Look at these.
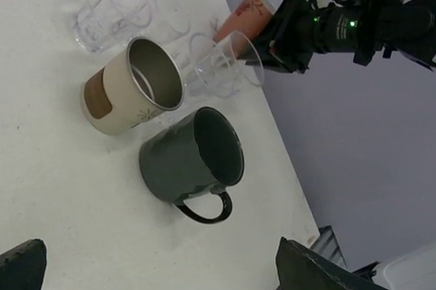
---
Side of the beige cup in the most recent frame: left.
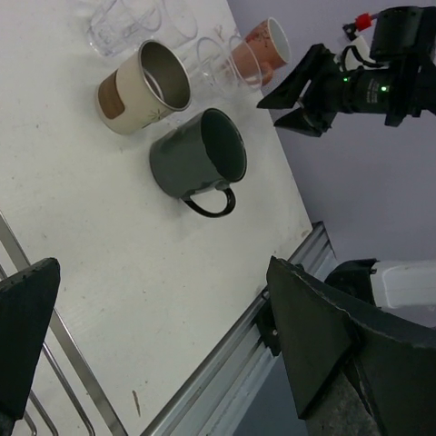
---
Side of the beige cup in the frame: left.
